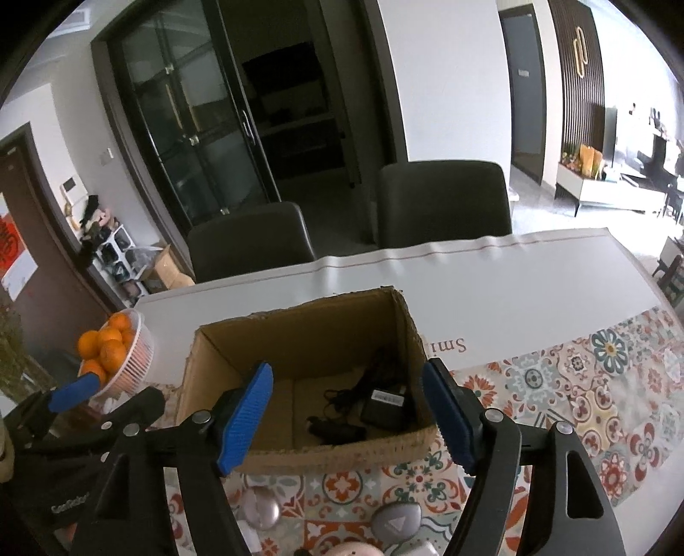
Could you estimate how far the point at (x=493, y=398) is from the camera? Roughly is fine.
29 cm
Give me the range from the camera to the point at (x=292, y=147). Roughly is fine.
273 cm
How far are the point at (x=328, y=237) and the point at (x=532, y=169) from each other? Roughly is fine.
268 cm
The point at (x=532, y=169) vs the point at (x=328, y=237), which is nearer the lens?
The point at (x=328, y=237)
From where the camera is, is the point at (x=257, y=390) the more distant one compared to the point at (x=530, y=134)?
No
Let me know the depth of the point at (x=227, y=264). Roughly is fine.
64 cm
